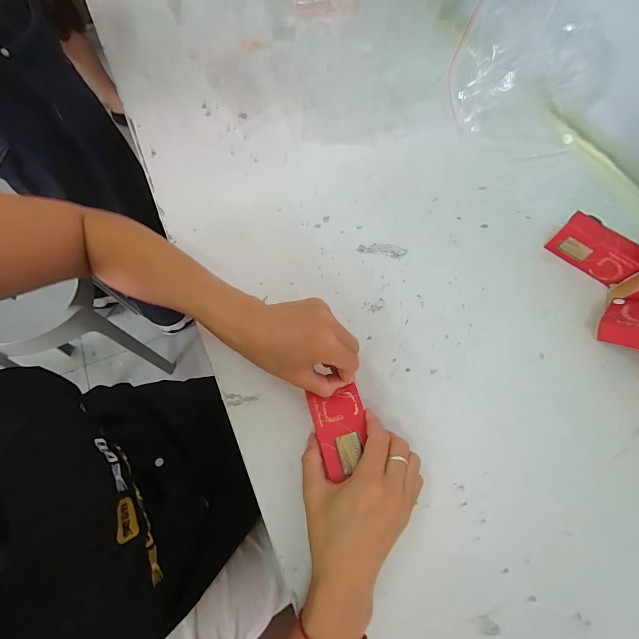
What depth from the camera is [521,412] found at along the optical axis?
0.36 m

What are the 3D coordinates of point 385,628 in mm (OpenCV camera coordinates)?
(55, 259, 269)

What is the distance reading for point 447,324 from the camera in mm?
400

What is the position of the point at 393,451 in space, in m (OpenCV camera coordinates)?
(0.064, 0.114, 0.280)

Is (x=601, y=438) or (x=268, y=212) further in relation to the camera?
(x=268, y=212)

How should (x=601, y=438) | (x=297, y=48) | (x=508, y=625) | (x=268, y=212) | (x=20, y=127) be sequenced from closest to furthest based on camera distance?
(x=508, y=625) → (x=601, y=438) → (x=268, y=212) → (x=20, y=127) → (x=297, y=48)

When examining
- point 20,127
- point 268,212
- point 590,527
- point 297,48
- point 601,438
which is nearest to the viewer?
point 590,527

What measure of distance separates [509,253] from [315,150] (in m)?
0.34

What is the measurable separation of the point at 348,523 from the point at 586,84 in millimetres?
750

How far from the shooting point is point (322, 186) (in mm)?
499

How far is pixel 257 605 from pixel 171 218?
0.53 m

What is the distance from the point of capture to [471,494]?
316 mm

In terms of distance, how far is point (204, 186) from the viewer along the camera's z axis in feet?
1.62

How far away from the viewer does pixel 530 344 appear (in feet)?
1.29

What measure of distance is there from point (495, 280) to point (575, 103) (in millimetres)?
400

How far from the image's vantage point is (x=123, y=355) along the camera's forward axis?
116.9 centimetres

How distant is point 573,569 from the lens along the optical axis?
291 millimetres

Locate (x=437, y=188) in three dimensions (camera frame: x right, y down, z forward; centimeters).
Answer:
(17.6, -19.5, 49.5)

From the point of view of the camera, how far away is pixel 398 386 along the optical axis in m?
0.36

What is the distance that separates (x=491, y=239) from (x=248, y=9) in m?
0.76

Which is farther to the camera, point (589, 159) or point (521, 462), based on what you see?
point (589, 159)

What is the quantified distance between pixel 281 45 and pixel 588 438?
29.52 inches

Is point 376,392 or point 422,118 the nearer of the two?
point 376,392
